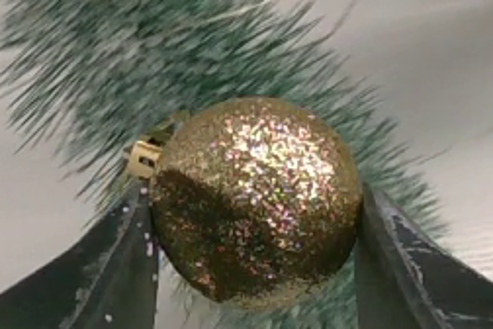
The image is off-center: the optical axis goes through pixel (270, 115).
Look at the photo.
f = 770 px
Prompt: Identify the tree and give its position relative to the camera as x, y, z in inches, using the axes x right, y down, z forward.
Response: (-1.6, -1.2, 9.6)

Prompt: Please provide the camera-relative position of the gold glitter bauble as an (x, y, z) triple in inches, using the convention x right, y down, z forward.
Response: (-0.1, 0.5, 5.0)

